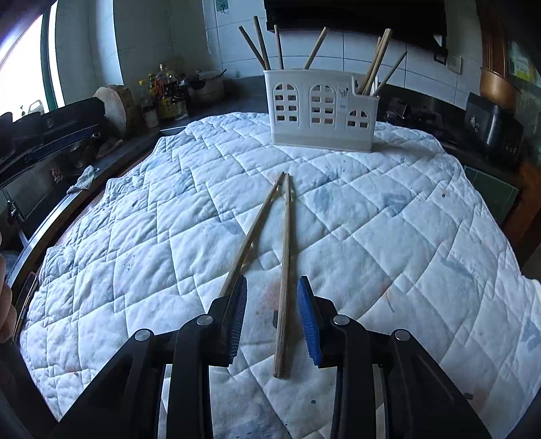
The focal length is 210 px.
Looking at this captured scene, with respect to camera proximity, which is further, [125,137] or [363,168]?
[125,137]

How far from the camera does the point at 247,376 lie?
114mm

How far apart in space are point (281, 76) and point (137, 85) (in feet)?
3.086

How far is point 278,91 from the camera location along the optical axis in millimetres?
290

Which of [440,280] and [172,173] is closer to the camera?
[440,280]

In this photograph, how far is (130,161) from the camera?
23.20 inches

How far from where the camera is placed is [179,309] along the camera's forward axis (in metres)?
0.152

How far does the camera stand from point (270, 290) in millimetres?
160

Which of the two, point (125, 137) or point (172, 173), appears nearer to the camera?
point (172, 173)

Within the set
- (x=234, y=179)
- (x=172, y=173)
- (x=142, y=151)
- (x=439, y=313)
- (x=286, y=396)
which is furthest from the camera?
(x=142, y=151)

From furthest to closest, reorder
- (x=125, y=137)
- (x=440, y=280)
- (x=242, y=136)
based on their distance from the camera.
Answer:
(x=125, y=137) > (x=242, y=136) > (x=440, y=280)

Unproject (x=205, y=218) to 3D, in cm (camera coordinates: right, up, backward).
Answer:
(-7.3, 1.3, -23.0)

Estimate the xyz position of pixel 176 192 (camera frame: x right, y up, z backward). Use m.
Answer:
(-0.134, 0.054, -0.278)

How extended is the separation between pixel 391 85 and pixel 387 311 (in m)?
1.097

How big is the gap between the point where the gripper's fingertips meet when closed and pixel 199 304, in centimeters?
6.8

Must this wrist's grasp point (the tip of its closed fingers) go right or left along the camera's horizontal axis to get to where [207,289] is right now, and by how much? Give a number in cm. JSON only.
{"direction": "left", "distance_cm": 5.4}

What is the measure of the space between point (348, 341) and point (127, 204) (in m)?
0.345

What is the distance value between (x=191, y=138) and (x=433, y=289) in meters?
0.540

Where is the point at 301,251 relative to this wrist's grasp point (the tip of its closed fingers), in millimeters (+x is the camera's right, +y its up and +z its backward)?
(28, 17, -58)

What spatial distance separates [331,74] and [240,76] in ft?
3.103

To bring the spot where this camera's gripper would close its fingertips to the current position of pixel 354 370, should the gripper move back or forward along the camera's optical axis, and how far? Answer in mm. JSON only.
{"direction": "back", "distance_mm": 80}

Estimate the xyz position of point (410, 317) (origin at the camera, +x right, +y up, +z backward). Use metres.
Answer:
(0.113, -0.070, -0.128)

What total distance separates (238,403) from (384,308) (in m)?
0.129

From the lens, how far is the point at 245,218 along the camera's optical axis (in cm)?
22.5

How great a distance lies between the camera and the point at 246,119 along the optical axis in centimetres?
52.1

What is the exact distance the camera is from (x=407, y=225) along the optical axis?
198mm

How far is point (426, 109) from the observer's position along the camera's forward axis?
598mm
